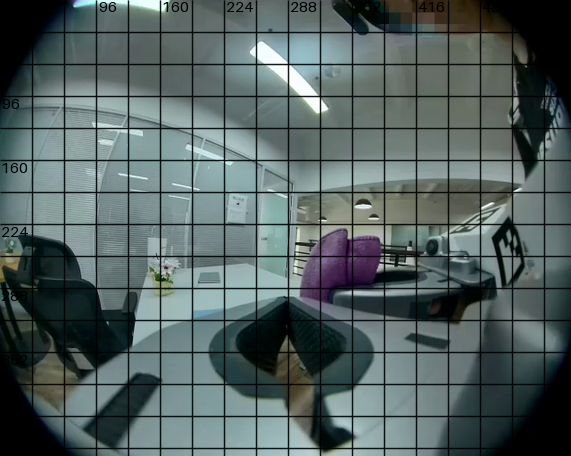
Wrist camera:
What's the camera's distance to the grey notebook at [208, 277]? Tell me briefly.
Roughly 3 feet from the viewpoint.

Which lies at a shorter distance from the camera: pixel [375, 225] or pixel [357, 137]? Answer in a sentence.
I'd say pixel [357, 137].

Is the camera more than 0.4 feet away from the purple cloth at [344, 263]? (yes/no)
no

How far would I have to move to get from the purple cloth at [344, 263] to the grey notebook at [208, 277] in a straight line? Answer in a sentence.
It's about 3 feet.

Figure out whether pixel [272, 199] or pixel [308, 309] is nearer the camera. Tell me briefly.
Pixel [308, 309], by the look of it.

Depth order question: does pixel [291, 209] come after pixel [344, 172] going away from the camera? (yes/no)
yes

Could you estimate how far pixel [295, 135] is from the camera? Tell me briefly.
10 feet.

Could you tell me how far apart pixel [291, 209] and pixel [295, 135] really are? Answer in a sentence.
The distance is about 6 feet.

